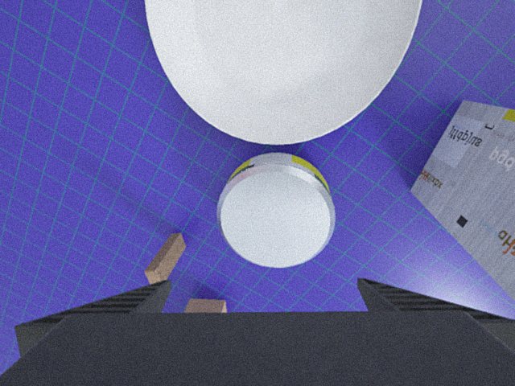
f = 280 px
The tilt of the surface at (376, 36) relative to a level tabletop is 27°.
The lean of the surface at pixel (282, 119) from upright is 61°.
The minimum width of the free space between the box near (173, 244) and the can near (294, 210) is 5 cm.
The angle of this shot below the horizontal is 65°.
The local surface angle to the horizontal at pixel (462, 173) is 90°.
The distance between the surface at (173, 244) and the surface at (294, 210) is 11 cm.
